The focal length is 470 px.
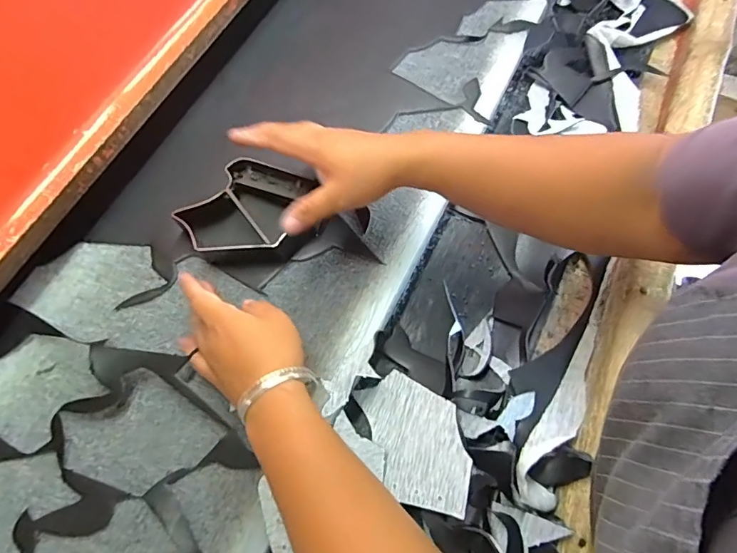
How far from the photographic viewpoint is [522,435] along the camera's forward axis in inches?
15.62

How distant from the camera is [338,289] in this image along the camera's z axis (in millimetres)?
465

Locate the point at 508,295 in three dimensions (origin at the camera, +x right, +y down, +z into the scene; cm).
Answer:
(14.9, 2.0, 49.5)

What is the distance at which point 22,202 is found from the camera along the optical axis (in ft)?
1.398

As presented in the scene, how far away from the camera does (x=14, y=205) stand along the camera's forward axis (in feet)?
1.385

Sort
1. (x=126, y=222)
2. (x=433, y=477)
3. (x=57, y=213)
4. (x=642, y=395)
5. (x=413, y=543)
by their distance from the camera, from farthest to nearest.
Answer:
(x=126, y=222), (x=57, y=213), (x=433, y=477), (x=413, y=543), (x=642, y=395)

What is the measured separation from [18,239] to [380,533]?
0.401m

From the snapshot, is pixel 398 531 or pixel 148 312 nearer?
pixel 398 531

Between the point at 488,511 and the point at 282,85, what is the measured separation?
527mm

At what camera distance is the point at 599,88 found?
57.9 cm

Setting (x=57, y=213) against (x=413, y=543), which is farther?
(x=57, y=213)

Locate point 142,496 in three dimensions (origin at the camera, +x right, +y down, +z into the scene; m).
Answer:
(-0.191, 0.186, 0.393)

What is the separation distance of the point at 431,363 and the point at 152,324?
0.276 meters

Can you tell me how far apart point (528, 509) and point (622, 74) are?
513mm

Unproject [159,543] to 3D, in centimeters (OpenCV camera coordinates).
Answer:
(-17.0, 21.7, 37.8)

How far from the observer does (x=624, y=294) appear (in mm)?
445

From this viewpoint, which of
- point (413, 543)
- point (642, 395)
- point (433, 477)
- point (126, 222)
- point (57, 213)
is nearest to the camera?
point (642, 395)

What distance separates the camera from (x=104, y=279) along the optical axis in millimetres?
471

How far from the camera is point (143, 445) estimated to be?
0.410m

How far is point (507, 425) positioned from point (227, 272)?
0.994 ft

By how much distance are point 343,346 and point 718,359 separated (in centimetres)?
28.9

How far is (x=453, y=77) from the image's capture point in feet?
1.870
